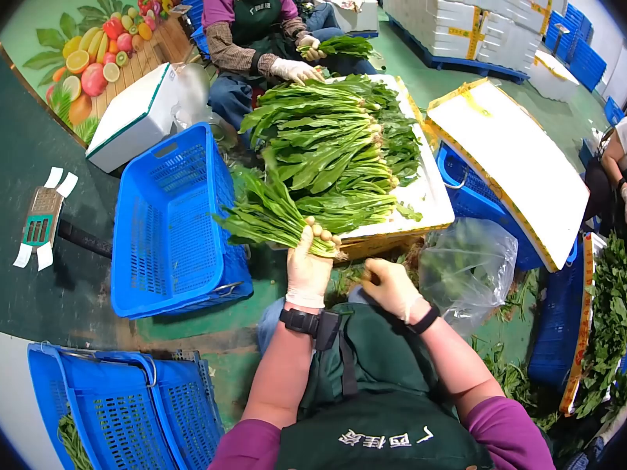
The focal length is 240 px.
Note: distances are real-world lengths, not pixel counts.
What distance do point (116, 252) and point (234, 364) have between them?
582 mm

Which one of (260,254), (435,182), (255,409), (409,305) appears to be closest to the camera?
(255,409)

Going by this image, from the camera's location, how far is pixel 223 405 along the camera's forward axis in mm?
726

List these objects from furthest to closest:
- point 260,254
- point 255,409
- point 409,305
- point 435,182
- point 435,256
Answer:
point 260,254, point 435,256, point 435,182, point 409,305, point 255,409

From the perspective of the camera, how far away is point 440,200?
515 millimetres

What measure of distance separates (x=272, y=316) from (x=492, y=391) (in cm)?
42.9

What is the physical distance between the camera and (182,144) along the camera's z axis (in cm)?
75.3

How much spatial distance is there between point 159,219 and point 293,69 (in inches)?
30.30

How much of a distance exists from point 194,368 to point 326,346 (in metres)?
0.649

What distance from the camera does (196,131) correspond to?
29.24 inches

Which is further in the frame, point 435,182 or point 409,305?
point 435,182

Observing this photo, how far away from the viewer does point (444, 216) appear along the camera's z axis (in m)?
0.494

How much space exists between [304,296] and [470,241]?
1.693 ft

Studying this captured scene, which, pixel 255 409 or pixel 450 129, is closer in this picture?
pixel 255 409

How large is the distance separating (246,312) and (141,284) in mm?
406

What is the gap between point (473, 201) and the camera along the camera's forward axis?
1.891ft

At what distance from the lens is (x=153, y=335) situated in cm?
86.1

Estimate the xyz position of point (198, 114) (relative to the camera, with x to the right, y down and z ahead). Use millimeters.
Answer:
(-509, -533, 884)

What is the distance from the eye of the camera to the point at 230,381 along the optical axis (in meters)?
0.763

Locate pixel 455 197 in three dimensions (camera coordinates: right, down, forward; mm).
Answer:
(417, -108, 614)

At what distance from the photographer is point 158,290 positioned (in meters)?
0.726

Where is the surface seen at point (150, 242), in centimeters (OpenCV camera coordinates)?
(-61.8, 3.0, 76.2)

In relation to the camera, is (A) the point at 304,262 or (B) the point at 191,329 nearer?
(A) the point at 304,262
